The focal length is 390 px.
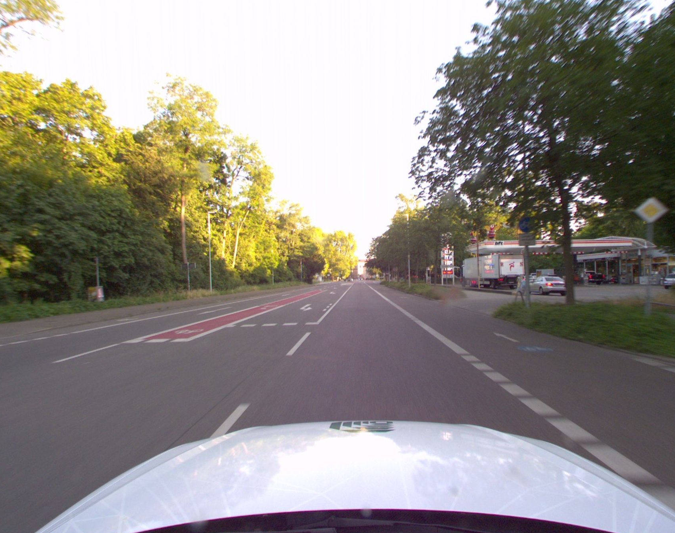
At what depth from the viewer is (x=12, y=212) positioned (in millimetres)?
19518

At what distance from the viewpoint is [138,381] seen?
620 cm

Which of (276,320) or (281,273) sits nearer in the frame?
(276,320)

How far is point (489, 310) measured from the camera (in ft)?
55.2

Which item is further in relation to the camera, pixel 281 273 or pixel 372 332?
pixel 281 273

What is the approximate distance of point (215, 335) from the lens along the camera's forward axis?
36.0 feet

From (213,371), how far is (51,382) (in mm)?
2432

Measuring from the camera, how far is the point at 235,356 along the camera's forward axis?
305 inches

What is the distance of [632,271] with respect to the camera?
45390 millimetres

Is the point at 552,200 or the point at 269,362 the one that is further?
the point at 552,200

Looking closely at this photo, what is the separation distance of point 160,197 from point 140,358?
35.3 metres

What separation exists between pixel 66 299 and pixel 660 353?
2686 centimetres

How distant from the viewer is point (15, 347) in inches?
418

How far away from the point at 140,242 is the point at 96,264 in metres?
5.21

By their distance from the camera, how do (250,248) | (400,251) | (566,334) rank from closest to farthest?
1. (566,334)
2. (400,251)
3. (250,248)

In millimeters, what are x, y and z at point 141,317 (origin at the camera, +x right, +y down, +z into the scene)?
(-9441, 2459, 19142)

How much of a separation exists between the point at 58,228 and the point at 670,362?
81.1 ft

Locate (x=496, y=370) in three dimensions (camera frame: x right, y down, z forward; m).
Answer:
(2.56, 1.66, 6.07)

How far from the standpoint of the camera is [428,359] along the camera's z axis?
7.04 metres

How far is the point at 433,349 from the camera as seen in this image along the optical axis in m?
7.92

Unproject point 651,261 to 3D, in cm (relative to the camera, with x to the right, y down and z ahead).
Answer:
(3572, -52, 4213)

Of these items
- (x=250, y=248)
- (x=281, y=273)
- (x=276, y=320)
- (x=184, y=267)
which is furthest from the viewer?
(x=281, y=273)

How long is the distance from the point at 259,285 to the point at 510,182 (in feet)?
165
